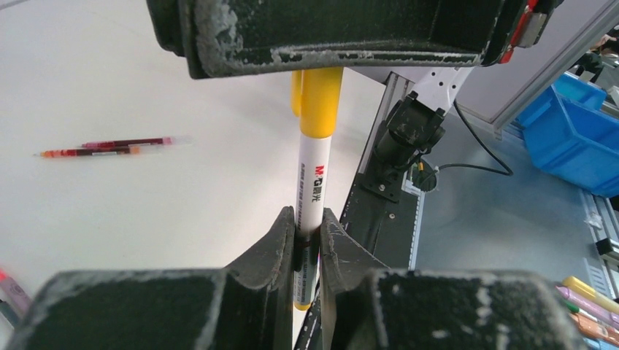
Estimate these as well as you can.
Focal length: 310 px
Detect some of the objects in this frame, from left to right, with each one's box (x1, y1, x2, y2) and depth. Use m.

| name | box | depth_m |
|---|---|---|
| red pen | [34, 146, 161, 158] | 0.462 |
| red pen | [81, 136, 191, 149] | 0.490 |
| yellow marker | [291, 68, 343, 311] | 0.092 |
| blue plastic bin | [523, 86, 619, 197] | 0.656 |
| blue plastic bin | [553, 73, 607, 110] | 0.851 |
| purple marker | [556, 287, 619, 328] | 0.503 |
| yellow marker | [562, 276, 619, 314] | 0.519 |

